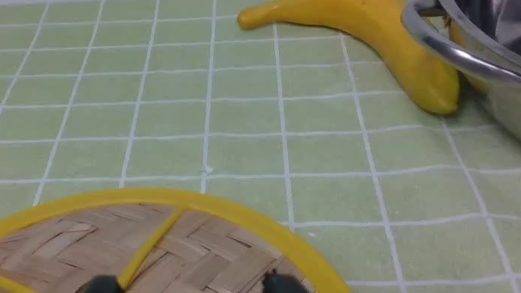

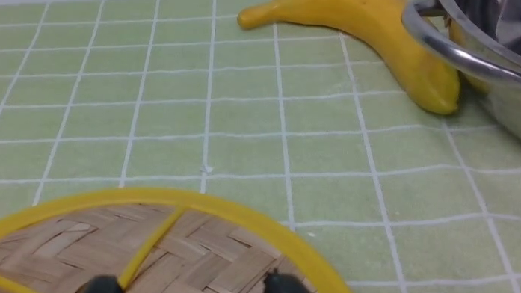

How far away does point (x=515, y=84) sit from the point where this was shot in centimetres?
31.4 cm
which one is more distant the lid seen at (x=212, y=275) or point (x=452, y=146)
point (x=452, y=146)
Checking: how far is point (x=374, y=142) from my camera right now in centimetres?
37.2 cm
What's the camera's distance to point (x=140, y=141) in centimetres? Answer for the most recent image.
37.3 cm
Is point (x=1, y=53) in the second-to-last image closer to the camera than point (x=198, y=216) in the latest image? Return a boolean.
false
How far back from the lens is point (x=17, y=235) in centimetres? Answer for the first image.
30.5 cm
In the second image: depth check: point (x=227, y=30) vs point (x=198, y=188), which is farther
point (x=227, y=30)
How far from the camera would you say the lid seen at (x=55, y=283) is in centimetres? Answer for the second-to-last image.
28.3 cm
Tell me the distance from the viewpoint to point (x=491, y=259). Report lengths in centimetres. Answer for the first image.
30.6 cm
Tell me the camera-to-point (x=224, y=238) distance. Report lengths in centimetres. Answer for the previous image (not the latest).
30.6 cm
